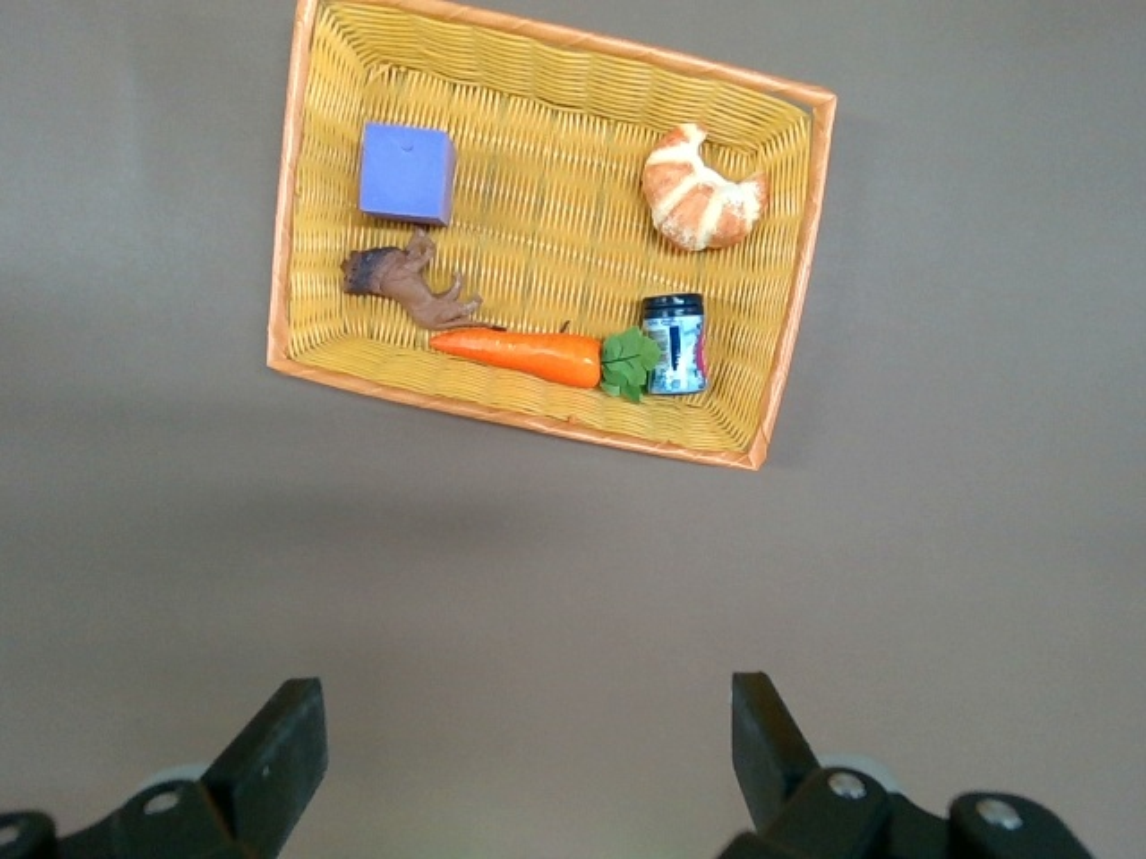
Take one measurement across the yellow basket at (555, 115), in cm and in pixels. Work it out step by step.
Physical size ≈ 39.6 cm
Opposite edges: (281, 172), (806, 283)
Size in pixels = √((806 - 281)² + (283 - 172)²) = 537 px
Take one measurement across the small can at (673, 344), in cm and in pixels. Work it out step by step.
Physical size ≈ 7.7 cm
Opposite edges: (672, 296), (676, 394)
Size in pixels = √((676 - 672)² + (394 - 296)²) = 98 px
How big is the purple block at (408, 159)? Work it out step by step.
Physical size ≈ 6.7 cm
Opposite edges: (404, 220), (411, 127)
Size in pixels = √((411 - 404)² + (220 - 127)²) = 93 px
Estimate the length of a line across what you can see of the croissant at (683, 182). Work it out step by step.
Physical size ≈ 9.7 cm
Opposite edges: (648, 156), (748, 231)
Size in pixels = √((748 - 648)² + (231 - 156)²) = 125 px
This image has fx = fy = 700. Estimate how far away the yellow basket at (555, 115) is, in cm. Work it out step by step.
Distance from the camera = focal length × physical size / size in pixels = 700 × 39.6 / 537 = 51.6 cm
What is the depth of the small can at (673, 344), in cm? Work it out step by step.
Distance from the camera = focal length × physical size / size in pixels = 700 × 7.7 / 98 = 55.0 cm
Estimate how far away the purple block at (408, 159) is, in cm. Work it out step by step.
Distance from the camera = focal length × physical size / size in pixels = 700 × 6.7 / 93 = 50.4 cm
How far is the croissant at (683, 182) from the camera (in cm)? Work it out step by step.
Distance from the camera = focal length × physical size / size in pixels = 700 × 9.7 / 125 = 54.3 cm
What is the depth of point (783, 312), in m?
0.533
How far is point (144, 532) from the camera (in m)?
0.606
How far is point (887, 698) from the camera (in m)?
0.645
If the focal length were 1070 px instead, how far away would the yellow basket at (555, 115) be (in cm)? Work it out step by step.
Distance from the camera = focal length × physical size / size in pixels = 1070 × 39.6 / 537 = 78.9 cm
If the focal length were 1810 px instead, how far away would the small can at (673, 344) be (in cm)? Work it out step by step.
Distance from the camera = focal length × physical size / size in pixels = 1810 × 7.7 / 98 = 142.2 cm
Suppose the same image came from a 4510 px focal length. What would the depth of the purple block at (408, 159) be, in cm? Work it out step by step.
Distance from the camera = focal length × physical size / size in pixels = 4510 × 6.7 / 93 = 324.9 cm
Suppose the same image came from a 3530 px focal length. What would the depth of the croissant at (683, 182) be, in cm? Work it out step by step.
Distance from the camera = focal length × physical size / size in pixels = 3530 × 9.7 / 125 = 273.9 cm
